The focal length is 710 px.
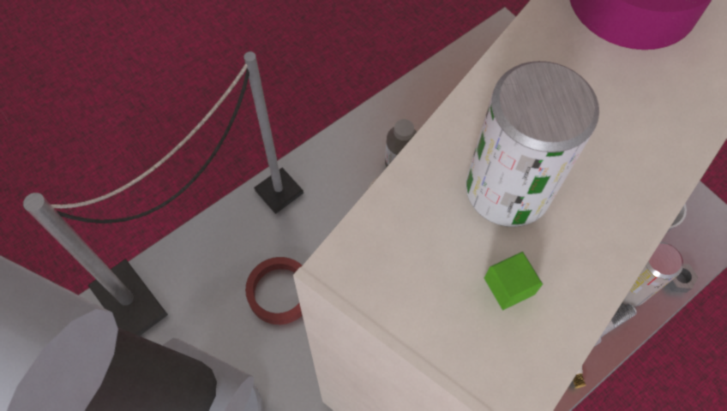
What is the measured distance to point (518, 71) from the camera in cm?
44.2

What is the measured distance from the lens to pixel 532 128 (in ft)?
1.392

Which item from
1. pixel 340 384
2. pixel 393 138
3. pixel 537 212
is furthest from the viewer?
pixel 393 138

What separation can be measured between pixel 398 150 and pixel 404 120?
0.047 m

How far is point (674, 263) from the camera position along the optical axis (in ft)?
3.111

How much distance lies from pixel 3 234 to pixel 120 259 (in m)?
0.322

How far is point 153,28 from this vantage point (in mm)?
2141

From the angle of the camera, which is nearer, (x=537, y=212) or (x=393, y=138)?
(x=537, y=212)

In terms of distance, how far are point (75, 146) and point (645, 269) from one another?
157.3 cm

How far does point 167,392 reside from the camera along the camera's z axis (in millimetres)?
634

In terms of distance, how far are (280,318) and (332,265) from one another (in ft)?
1.739

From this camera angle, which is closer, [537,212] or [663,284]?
[537,212]

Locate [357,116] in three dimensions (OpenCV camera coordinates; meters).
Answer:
(-0.011, -0.151, 1.197)

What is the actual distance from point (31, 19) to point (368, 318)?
2.042m

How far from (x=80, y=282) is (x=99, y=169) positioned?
0.325 m

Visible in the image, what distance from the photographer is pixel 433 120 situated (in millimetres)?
569

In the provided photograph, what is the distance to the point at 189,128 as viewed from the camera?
1.996 metres

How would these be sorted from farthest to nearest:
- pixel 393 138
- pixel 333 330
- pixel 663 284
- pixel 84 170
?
pixel 84 170, pixel 393 138, pixel 663 284, pixel 333 330

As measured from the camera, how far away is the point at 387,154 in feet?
3.676

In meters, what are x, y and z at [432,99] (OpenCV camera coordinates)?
(0.118, -0.181, 1.213)

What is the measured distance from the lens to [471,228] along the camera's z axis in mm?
529

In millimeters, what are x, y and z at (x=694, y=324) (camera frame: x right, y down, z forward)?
(829, 299, 1773)
